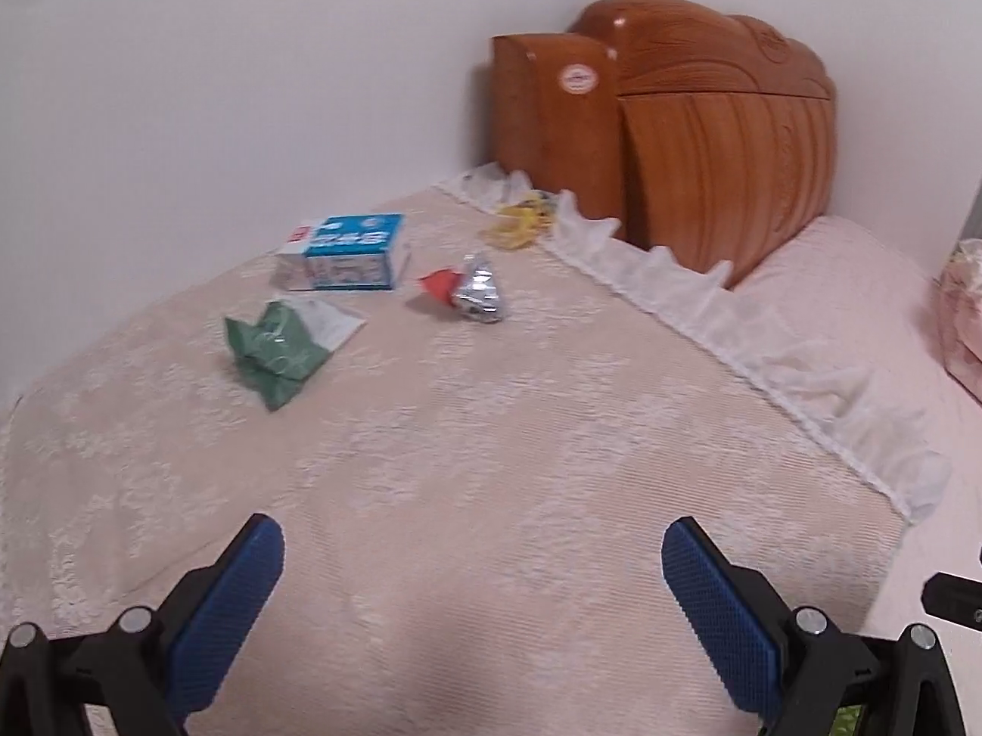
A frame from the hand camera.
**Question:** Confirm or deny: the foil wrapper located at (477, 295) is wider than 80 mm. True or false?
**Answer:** False

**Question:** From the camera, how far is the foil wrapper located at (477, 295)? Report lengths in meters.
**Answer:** ~0.336 m

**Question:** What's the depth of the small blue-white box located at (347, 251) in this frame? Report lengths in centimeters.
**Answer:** ~36.2 cm

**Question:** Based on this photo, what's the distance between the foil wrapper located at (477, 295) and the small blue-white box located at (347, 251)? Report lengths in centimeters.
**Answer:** ~11.9 cm

